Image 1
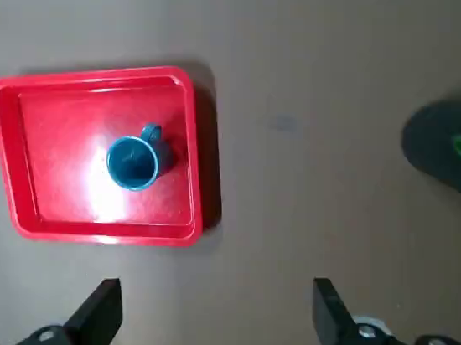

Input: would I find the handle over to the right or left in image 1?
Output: Left
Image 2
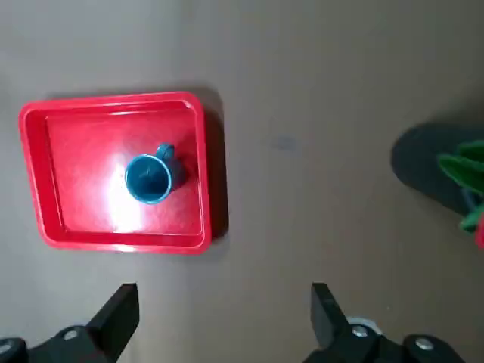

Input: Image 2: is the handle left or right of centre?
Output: Left
